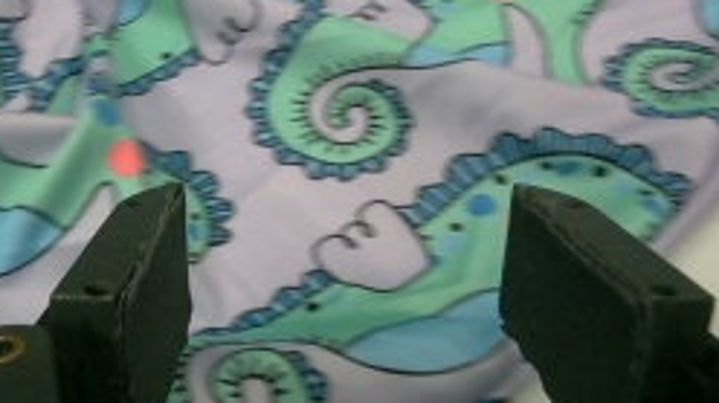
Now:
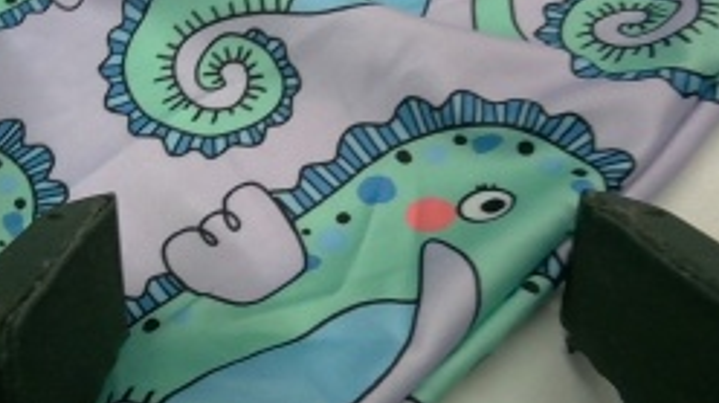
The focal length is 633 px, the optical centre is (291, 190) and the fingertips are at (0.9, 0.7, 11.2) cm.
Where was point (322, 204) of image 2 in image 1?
[437, 216]
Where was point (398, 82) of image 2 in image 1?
[493, 121]
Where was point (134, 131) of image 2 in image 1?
[280, 160]
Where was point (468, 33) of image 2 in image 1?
[547, 81]
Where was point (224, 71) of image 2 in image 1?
[348, 113]
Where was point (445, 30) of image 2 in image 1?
[529, 79]
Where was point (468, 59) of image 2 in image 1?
[549, 102]
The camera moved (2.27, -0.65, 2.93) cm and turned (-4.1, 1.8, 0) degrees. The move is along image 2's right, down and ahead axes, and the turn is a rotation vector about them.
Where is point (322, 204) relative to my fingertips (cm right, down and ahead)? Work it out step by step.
Match in image 1: (437, 216)
Lens distortion: small
Without the rotation = (437, 216) rotated by (4.1, -1.8, 0) degrees = (416, 171)
Parallax in x = 416 - 322 = 94 px
Pixels from centre = 416 - 291 = 125 px
Depth = (focal length * move right - pixels from centre * move ahead) / parallax = (633 * 2.27 - 125 * 2.93) / 94 = (1436.91 - 366.25) / 94 = 1070.66 / 94 = 11.4 cm
Right of the camera = (x - centre x) * depth / focal length = (322 - 291) * 11.4 / 633 = 0.6 cm
Down from the camera = (y - centre y) * depth / focal length = (204 - 190) * 11.4 / 633 = 0.3 cm
Offset = (right, down, depth) - fingertips = (0.6, 0.3, 11.4) - (0.9, 0.7, 11.2) = (-0.3, -0.4, 0.2) cm
If I closed now, would that point be between the fingertips? yes
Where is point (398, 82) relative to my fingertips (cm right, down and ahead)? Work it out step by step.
Match in image 1: (493, 121)
Lens distortion: small
Without the rotation = (493, 121) rotated by (4.1, -1.8, 0) degrees = (473, 76)
Parallax in x = 473 - 398 = 75 px
Pixels from centre = 473 - 291 = 182 px
Depth = (focal length * move right - pixels from centre * move ahead) / parallax = (633 * 2.27 - 182 * 2.93) / 75 = (1436.91 - 533.26) / 75 = 903.65 / 75 = 12.0 cm
Right of the camera = (x - centre x) * depth / focal length = (398 - 291) * 12.0 / 633 = 2.0 cm
Down from the camera = (y - centre y) * depth / focal length = (82 - 190) * 12.0 / 633 = -2.0 cm
Offset = (right, down, depth) - fingertips = (2.0, -2.0, 12.0) - (0.9, 0.7, 11.2) = (1.1, -2.7, 0.8) cm
If I closed now, would that point be between the fingertips? no
